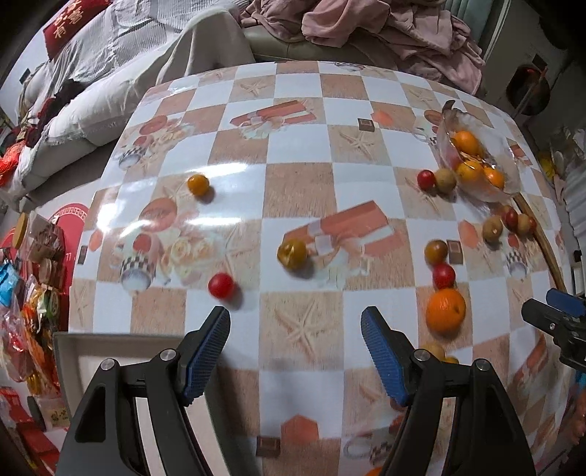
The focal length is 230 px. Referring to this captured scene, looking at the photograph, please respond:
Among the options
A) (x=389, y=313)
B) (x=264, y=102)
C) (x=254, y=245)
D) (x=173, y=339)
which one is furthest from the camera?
(x=264, y=102)

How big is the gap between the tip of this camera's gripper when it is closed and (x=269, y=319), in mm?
47

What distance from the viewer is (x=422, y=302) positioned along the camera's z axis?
6.61 inches

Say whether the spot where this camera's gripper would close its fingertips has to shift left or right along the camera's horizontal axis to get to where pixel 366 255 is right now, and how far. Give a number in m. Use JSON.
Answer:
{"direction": "right", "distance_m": 0.060}

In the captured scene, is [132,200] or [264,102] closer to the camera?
[132,200]

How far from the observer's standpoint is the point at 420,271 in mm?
176

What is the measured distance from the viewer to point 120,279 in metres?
0.181

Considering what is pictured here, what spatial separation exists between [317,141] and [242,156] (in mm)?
81

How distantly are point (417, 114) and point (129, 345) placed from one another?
440 millimetres

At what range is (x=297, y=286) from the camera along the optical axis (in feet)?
0.578

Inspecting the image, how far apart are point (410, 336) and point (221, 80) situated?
42.1 centimetres

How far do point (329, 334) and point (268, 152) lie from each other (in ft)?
0.606

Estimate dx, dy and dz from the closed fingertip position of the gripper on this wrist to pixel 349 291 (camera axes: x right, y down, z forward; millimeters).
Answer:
(44, -2, 43)

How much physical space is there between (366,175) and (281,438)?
251mm

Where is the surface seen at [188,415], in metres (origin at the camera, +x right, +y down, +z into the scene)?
(-0.090, 0.141, 0.138)

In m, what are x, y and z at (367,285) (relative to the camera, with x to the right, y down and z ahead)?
(0.058, 0.028, 0.175)

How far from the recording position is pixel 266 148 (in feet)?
0.729

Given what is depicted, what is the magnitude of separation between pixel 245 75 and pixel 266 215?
261mm

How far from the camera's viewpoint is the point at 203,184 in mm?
197

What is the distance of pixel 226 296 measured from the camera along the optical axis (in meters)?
0.165

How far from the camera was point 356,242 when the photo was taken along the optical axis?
0.186m

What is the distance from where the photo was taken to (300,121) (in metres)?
0.235

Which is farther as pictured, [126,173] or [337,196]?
[126,173]

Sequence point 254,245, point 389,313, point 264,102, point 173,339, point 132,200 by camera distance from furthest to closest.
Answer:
point 264,102
point 132,200
point 254,245
point 389,313
point 173,339

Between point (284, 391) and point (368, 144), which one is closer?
point (284, 391)

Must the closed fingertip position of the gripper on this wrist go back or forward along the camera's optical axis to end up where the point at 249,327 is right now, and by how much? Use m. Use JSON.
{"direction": "forward", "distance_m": 0.037}

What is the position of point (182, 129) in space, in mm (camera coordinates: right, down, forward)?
(-150, -160, 243)
